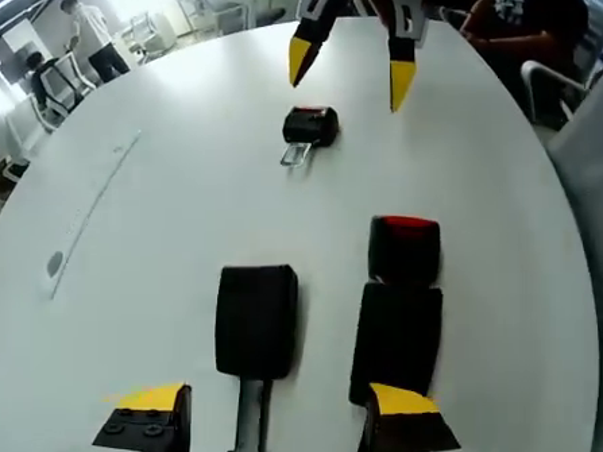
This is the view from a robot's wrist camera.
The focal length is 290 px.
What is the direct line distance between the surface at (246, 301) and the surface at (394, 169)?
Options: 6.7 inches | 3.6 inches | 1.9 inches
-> 6.7 inches
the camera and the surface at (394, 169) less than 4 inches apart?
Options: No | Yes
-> No
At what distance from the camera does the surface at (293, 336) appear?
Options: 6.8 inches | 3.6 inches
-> 6.8 inches
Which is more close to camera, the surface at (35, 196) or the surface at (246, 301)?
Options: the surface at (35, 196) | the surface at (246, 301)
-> the surface at (246, 301)
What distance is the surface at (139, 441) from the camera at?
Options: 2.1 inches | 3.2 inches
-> 2.1 inches
